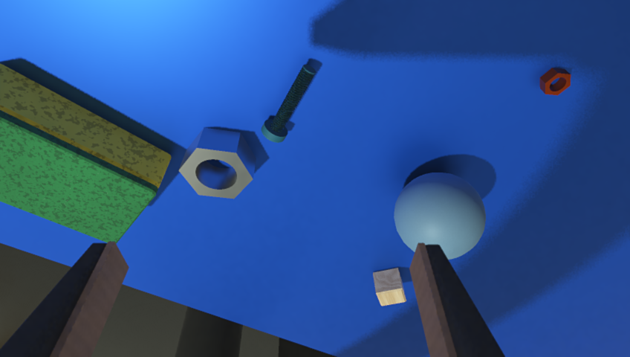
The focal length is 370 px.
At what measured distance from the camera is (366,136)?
23.2 cm

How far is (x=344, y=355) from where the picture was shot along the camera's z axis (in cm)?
46.1

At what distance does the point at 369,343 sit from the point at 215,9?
397 mm

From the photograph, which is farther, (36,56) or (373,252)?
(373,252)

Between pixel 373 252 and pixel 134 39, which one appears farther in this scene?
pixel 373 252

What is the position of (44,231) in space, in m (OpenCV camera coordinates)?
(-0.211, 0.041, 0.287)

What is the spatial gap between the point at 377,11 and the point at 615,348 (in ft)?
1.769

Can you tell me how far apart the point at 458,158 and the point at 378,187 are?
0.057 meters

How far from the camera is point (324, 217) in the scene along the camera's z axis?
0.284m

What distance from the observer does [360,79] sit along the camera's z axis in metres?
0.206

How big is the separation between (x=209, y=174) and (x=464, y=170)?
0.172 m

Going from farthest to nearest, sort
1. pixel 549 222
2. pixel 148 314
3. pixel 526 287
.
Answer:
pixel 148 314
pixel 526 287
pixel 549 222

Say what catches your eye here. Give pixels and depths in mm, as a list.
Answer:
- ball (440, 213): 215 mm
- nut (212, 175): 240 mm
- sponge (72, 161): 194 mm
- bolt (292, 98): 201 mm
- cube (388, 286): 320 mm

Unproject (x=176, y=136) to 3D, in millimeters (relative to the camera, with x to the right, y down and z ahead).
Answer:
(-86, -26, 229)

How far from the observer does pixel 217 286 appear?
347 mm

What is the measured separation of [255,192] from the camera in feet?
0.864

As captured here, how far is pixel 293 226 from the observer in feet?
0.951

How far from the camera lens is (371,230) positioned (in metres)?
0.296
